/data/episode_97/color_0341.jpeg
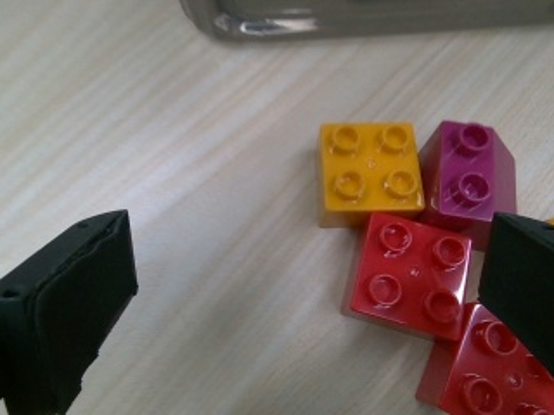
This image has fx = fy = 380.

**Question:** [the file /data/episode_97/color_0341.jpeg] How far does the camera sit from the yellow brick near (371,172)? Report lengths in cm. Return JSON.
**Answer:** {"result_cm": 12.2}

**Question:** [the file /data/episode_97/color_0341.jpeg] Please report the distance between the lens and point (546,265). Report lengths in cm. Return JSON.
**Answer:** {"result_cm": 7.2}

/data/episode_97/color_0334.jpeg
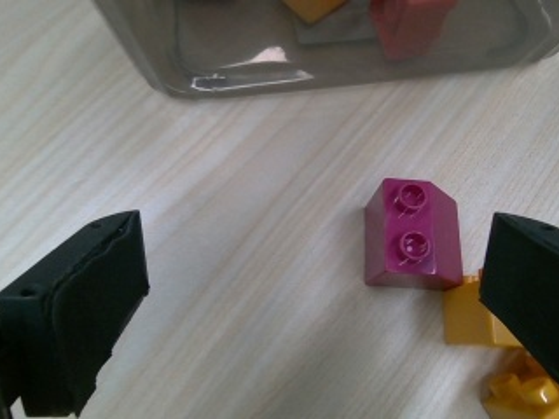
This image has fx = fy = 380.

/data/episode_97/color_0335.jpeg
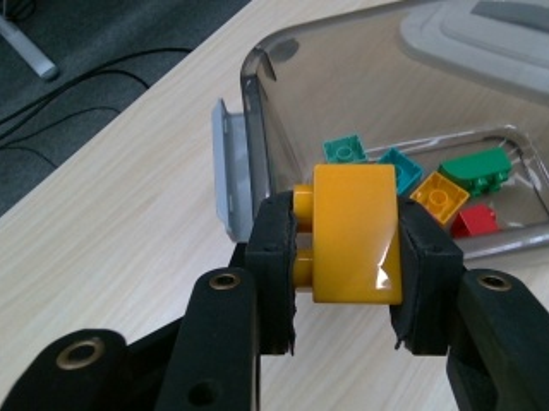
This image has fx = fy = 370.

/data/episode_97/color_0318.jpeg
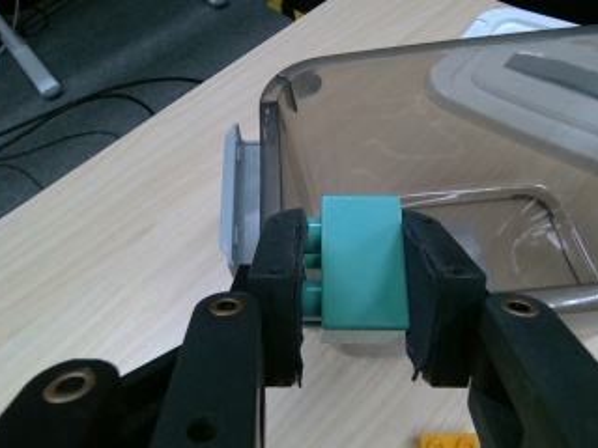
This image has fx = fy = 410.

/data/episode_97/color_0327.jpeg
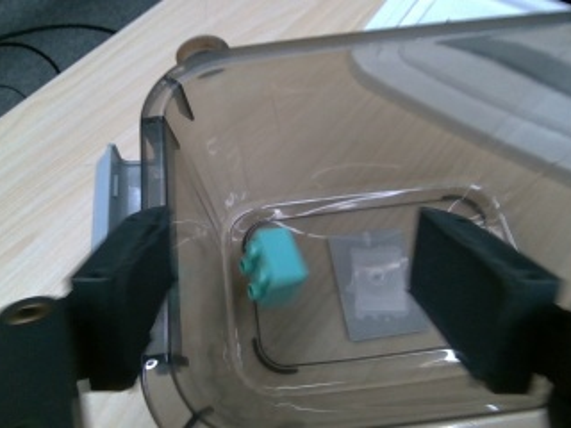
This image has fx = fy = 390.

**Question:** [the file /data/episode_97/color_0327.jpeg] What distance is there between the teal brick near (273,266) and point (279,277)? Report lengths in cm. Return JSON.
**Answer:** {"result_cm": 0.7}

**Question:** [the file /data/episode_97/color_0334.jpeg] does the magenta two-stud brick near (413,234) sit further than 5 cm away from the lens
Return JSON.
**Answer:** {"result": true}

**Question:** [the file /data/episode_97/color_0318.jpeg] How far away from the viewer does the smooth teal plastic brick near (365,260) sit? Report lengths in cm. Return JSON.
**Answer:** {"result_cm": 9.7}

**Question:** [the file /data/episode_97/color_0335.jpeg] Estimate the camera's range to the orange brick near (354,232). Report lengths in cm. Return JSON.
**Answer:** {"result_cm": 9.1}

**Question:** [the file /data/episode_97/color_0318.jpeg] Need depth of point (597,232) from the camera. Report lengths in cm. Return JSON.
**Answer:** {"result_cm": 29.8}

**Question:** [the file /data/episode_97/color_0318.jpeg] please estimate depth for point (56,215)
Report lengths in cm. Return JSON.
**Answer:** {"result_cm": 37.0}

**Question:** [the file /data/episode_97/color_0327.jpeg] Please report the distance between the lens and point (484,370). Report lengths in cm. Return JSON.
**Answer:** {"result_cm": 7.6}

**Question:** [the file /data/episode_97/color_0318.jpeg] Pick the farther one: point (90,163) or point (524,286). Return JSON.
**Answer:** {"result": "point (90,163)"}

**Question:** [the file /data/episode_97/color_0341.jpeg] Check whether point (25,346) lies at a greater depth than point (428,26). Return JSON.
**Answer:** {"result": false}

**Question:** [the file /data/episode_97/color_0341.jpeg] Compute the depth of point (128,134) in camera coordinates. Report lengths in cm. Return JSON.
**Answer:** {"result_cm": 15.0}

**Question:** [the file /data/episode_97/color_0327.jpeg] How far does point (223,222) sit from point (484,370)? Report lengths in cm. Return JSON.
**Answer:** {"result_cm": 21.1}

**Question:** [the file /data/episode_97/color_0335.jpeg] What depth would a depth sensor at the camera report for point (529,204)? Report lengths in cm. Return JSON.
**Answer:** {"result_cm": 27.8}

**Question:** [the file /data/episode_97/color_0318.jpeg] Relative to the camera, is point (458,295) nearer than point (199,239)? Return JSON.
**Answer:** {"result": true}

